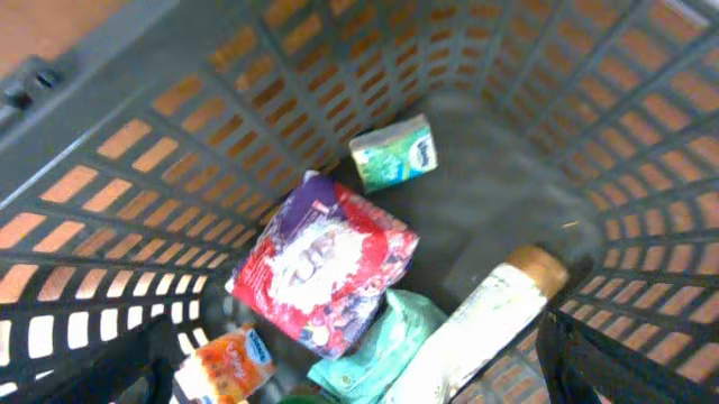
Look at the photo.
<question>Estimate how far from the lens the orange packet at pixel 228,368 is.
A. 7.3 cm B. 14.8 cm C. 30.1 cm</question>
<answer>C.</answer>
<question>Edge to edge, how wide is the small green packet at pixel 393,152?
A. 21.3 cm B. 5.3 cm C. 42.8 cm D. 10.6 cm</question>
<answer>B.</answer>
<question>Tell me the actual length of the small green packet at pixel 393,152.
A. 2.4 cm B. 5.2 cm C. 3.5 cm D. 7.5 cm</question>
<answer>D.</answer>
